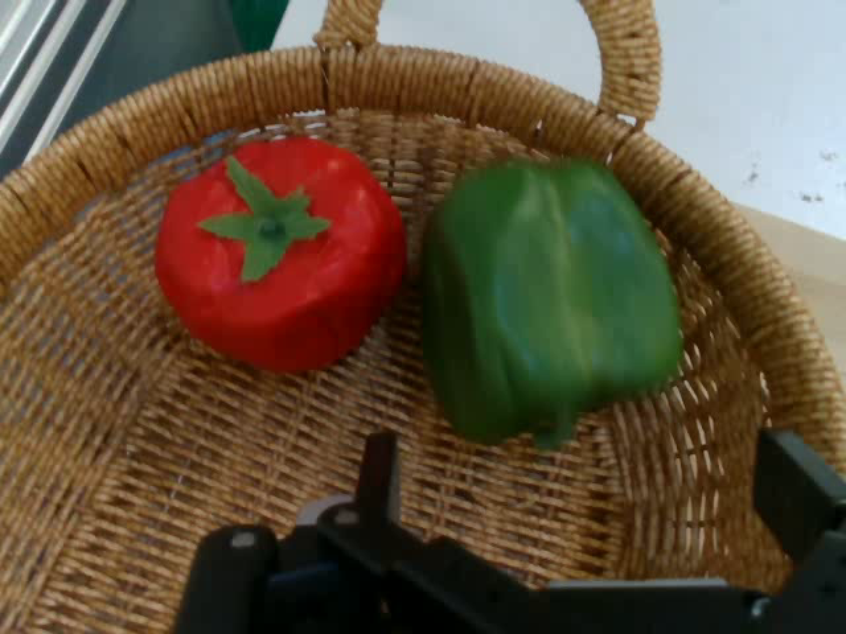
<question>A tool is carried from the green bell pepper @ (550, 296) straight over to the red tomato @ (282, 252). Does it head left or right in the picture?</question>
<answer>Left</answer>
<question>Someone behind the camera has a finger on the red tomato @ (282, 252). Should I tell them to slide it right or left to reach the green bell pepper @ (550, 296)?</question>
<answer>Right</answer>
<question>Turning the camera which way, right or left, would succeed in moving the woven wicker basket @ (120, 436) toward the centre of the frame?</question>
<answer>Left</answer>
